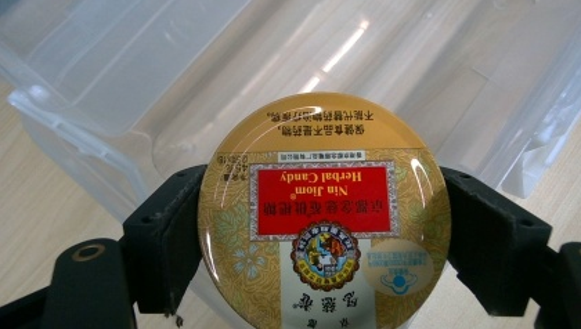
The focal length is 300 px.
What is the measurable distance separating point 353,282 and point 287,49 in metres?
0.210

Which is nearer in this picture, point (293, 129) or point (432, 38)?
point (293, 129)

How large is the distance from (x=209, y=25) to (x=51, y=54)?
13.5 centimetres

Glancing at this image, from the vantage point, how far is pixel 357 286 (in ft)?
0.241

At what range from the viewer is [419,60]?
0.775ft

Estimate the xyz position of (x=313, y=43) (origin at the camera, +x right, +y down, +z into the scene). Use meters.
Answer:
(0.018, -0.098, 0.243)

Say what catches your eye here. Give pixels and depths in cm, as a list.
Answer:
- round candy tin [324, 212]: 7.6 cm

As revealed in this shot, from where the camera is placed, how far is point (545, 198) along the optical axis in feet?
0.685

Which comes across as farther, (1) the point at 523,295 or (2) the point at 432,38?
(2) the point at 432,38

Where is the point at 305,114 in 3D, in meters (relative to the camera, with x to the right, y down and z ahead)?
(0.004, -0.013, 0.080)

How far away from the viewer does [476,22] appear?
0.793 feet

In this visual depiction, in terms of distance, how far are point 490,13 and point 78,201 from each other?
0.357 meters

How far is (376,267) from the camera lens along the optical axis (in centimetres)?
7.4

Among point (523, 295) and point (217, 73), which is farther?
point (217, 73)

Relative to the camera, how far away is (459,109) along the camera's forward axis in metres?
0.226

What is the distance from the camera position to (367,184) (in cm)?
7.7

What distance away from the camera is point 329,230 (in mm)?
75

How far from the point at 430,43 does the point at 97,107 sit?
272 mm
